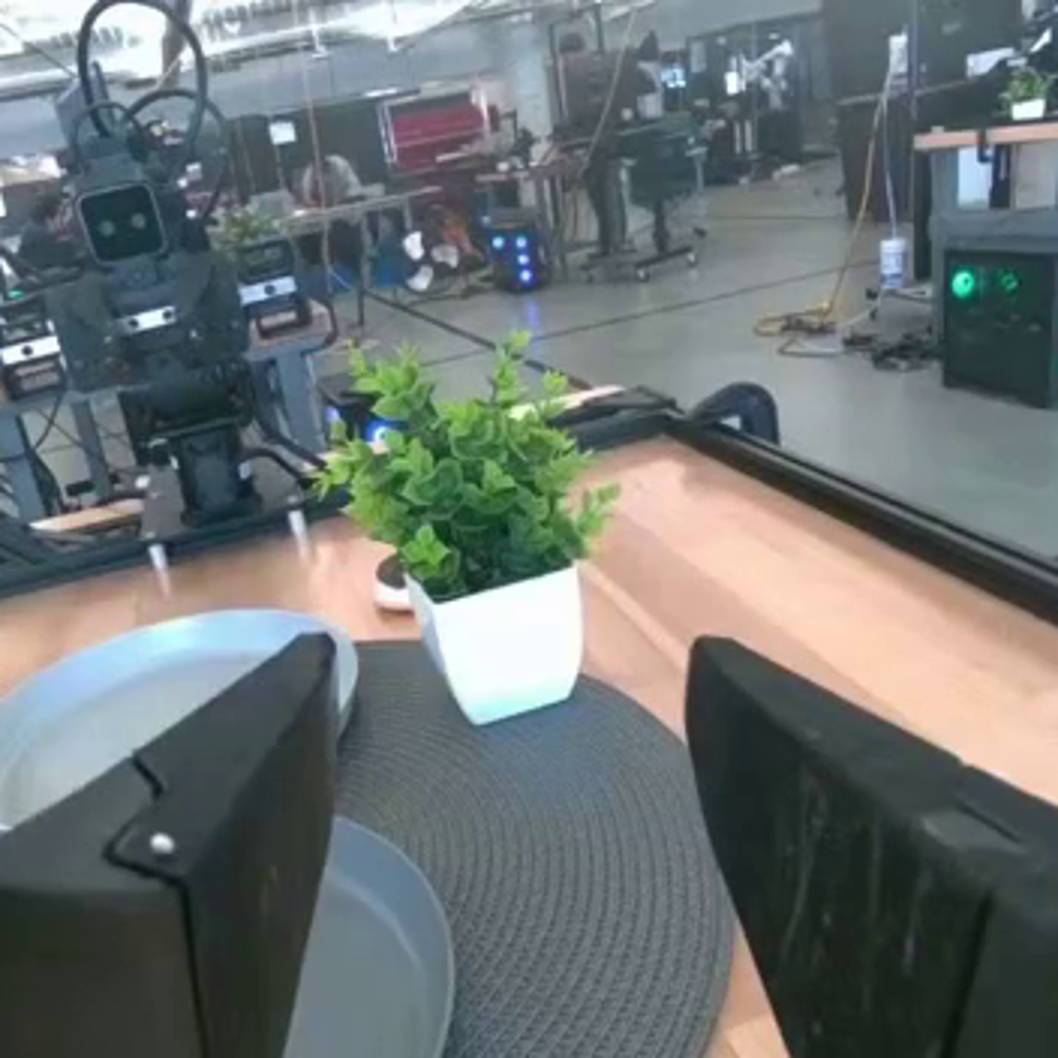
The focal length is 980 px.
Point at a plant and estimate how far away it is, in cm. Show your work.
Location: (470, 476)
Opposite edges: (322, 482), (588, 457)
Size in the image = √((588 - 322)² + (482 - 457)²) = 267 px
Physical size ≈ 11.4 cm
Depth = focal length · physical size / size in the image = 980 · 11.4 / 267 = 41.8 cm
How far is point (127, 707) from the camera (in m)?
0.509
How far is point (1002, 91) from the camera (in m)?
3.253
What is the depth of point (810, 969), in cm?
7.9
